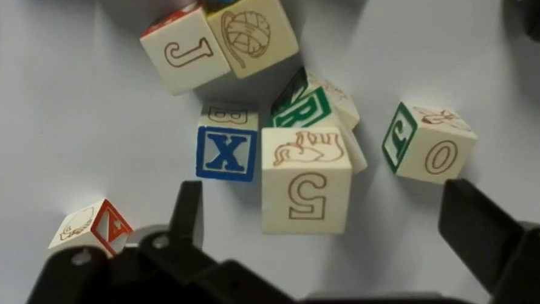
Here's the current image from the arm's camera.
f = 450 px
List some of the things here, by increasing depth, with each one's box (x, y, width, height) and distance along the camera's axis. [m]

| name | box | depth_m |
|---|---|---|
| wooden alphabet block | [262, 126, 90, 108] | 0.152 |
| wooden alphabet block | [270, 88, 97, 86] | 0.182 |
| wooden alphabet block | [140, 1, 91, 94] | 0.192 |
| wooden alphabet block | [271, 67, 89, 63] | 0.207 |
| wooden alphabet block | [381, 102, 96, 82] | 0.207 |
| wooden alphabet block | [196, 103, 63, 79] | 0.213 |
| wooden alphabet block | [49, 199, 84, 59] | 0.254 |

